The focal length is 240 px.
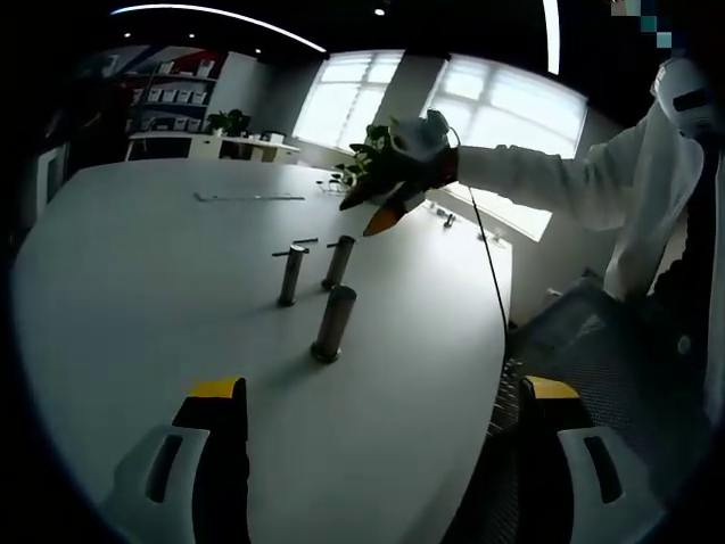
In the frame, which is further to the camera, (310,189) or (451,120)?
(451,120)

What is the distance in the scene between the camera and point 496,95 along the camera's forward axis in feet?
5.934

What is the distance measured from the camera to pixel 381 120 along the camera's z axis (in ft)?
8.553

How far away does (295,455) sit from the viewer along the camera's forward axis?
0.112 metres

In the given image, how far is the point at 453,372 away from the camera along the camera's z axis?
227mm

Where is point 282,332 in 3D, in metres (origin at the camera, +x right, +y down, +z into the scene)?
(-0.071, 0.054, 0.203)

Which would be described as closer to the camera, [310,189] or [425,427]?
[425,427]

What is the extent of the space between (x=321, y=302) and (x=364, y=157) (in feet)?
2.448

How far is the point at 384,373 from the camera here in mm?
200

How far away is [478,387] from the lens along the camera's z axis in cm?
21.5

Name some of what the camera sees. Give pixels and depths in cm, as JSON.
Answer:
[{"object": "bare pin", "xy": [335, 326], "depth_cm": 17.7}]

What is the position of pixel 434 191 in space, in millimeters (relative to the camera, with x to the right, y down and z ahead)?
(769, -877, 2446)

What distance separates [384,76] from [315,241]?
347.0 cm

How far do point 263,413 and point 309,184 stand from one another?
806 mm

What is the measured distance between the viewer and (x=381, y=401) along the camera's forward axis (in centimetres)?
17.3

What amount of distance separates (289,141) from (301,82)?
1.290 metres

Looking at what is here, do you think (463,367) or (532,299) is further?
(532,299)

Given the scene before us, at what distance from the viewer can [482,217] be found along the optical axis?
2.216 metres
